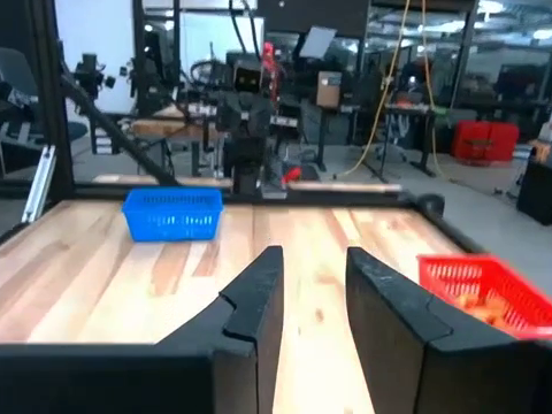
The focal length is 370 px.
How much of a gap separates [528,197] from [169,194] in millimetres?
3492

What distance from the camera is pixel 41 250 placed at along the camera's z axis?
21.68 inches

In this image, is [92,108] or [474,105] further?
[474,105]

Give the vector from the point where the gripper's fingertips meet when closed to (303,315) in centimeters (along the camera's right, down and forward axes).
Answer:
(1.8, 10.8, 32.9)

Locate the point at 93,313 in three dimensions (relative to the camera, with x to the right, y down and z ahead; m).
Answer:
(-0.202, 0.118, 0.422)

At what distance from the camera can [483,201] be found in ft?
11.72

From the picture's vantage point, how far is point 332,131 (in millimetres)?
4530

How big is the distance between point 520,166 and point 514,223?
2379 mm

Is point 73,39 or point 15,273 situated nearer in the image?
point 15,273

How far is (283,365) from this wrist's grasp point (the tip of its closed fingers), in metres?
0.28

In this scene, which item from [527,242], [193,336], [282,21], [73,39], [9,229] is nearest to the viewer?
[193,336]

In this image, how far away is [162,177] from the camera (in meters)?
0.75

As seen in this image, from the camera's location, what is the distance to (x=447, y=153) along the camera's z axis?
5120 mm

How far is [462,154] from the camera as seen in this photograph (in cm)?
493.4

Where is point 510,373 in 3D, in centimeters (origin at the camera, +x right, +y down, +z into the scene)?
(2.6, 1.9, 4.1)

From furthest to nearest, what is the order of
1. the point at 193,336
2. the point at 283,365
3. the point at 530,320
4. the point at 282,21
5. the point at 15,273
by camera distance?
the point at 282,21, the point at 15,273, the point at 530,320, the point at 283,365, the point at 193,336

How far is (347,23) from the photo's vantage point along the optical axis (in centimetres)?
409.7

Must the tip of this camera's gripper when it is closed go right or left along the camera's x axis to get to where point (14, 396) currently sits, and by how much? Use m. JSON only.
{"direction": "left", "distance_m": 0.038}

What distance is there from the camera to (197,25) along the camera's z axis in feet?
12.91

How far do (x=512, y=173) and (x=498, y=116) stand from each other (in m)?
0.88

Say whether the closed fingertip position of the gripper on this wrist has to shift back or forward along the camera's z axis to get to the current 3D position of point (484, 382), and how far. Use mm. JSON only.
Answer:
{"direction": "back", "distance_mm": 63}

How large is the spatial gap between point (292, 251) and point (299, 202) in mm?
208

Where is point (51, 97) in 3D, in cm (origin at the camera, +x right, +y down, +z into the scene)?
(-40.2, -19.7, 67.8)

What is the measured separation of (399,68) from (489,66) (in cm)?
135.2

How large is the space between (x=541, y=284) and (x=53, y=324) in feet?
8.22

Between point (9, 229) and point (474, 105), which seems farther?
point (474, 105)

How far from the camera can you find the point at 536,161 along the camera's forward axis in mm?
3158
